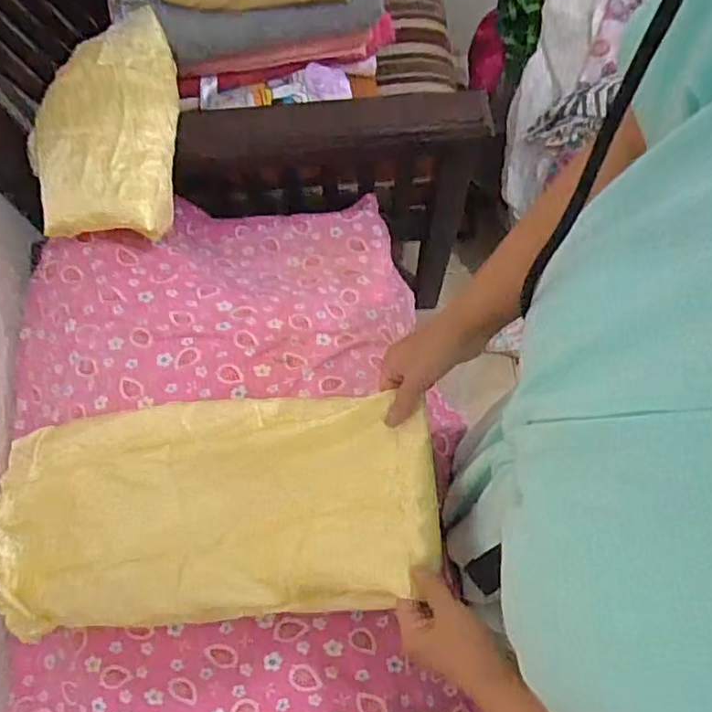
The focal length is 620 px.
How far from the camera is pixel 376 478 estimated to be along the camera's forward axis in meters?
0.542

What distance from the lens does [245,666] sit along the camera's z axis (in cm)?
58.4

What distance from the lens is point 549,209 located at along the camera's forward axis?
0.435 metres

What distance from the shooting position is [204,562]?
57.0cm

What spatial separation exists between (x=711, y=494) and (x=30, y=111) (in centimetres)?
90.8

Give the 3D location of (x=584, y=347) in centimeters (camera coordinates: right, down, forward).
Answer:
(9.4, -0.3, 25.4)

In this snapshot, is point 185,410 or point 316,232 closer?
point 185,410

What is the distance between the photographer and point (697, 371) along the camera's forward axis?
0.194 m

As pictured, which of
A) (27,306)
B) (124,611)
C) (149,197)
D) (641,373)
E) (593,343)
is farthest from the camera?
(27,306)

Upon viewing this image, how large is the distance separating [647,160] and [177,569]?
51.0 cm

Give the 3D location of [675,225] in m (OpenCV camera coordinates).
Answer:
(0.116, -0.047, 0.227)

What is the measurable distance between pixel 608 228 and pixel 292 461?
1.274 feet

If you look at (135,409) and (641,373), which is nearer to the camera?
(641,373)

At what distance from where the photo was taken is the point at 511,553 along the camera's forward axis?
0.981ft

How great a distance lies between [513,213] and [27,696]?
0.999m

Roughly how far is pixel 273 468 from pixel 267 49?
1.923 ft

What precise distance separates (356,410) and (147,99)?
478 millimetres

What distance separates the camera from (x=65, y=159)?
753 mm

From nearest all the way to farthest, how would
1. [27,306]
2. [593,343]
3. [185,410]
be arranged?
1. [593,343]
2. [185,410]
3. [27,306]

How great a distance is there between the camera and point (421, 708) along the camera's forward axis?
0.614m

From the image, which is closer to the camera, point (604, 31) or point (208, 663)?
point (208, 663)

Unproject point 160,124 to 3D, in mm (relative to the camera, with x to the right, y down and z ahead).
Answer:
(-231, -271, 766)

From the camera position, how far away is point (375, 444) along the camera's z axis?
0.550 meters
